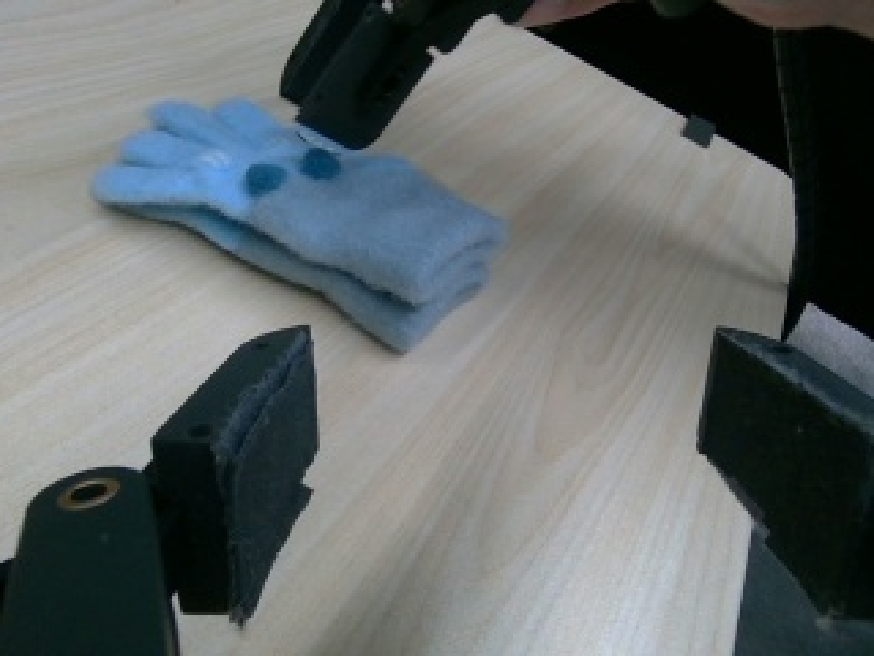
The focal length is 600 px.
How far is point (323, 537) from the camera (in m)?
0.145
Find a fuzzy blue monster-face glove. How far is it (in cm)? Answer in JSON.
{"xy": [337, 220], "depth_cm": 18.7}
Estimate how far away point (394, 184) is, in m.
0.205
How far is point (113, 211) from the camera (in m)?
0.196
